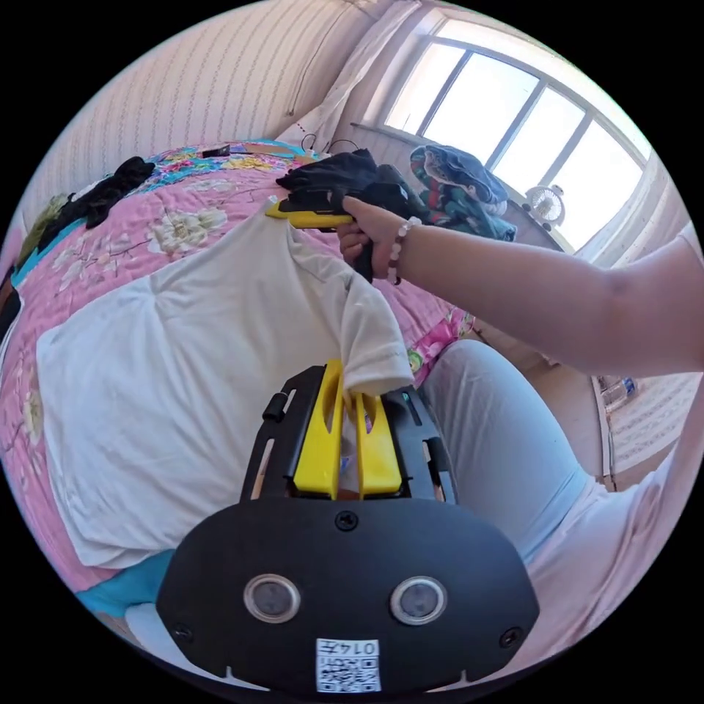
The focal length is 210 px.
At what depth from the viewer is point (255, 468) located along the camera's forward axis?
0.063 meters

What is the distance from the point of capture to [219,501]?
126 millimetres

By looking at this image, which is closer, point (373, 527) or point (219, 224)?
point (373, 527)

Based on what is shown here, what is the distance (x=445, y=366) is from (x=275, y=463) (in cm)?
33.9

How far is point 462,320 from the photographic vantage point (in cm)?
44.5

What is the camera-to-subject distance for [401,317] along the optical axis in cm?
31.8

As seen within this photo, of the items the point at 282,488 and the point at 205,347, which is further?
the point at 205,347

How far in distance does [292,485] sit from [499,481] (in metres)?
0.273

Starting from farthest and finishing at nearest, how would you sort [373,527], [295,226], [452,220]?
[452,220], [295,226], [373,527]

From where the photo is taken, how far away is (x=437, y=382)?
34.1cm

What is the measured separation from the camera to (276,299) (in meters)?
0.234

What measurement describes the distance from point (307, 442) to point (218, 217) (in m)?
0.467

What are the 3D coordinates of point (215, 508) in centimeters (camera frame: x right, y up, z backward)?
(-11.8, -12.5, -12.1)

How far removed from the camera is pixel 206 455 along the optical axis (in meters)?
0.138

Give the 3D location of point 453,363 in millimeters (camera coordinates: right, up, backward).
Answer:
(170, -8, -337)

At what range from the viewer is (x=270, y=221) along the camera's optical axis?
0.837 feet

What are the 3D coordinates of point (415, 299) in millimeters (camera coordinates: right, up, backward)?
(106, 106, -350)

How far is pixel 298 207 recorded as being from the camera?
23.9cm

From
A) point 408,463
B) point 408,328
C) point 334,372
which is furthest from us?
point 408,328

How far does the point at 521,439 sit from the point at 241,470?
32.0 cm

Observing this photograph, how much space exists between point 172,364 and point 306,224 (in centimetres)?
24.1

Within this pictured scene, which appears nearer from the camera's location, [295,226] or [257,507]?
[257,507]

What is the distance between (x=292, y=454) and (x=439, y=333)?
36.0 centimetres
